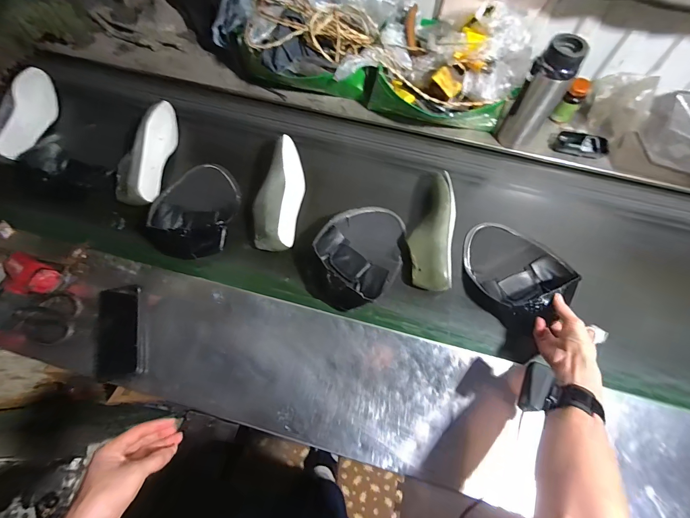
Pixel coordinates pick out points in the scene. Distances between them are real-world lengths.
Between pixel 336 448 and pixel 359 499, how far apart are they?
0.817 metres

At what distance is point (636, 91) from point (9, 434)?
168.1 centimetres

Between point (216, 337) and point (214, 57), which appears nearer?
point (216, 337)

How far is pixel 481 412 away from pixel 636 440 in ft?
0.807

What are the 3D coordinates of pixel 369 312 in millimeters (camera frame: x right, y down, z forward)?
(50, 105, 628)

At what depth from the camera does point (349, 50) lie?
2.362ft

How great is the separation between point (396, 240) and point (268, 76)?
0.525m

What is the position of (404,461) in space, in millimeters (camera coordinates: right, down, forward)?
(99, 330, 527)

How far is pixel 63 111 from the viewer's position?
1.002 m

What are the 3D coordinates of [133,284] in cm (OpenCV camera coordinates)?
(-41.2, 5.1, 64.8)

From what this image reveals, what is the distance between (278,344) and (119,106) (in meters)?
0.855

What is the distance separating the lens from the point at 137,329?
601 mm

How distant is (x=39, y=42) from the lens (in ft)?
3.002

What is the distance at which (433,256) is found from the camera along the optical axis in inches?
24.55

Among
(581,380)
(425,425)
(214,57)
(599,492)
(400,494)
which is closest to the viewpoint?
(599,492)

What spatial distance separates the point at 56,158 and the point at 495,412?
1.173 meters

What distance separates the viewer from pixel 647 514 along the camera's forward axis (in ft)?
1.633

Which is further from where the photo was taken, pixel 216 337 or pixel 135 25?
pixel 135 25

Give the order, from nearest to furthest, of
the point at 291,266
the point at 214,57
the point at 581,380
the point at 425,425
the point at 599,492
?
1. the point at 599,492
2. the point at 581,380
3. the point at 425,425
4. the point at 291,266
5. the point at 214,57

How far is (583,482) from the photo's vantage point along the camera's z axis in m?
0.361

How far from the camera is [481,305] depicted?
658 mm

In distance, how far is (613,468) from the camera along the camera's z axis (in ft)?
1.195

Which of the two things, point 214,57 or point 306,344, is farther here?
point 214,57
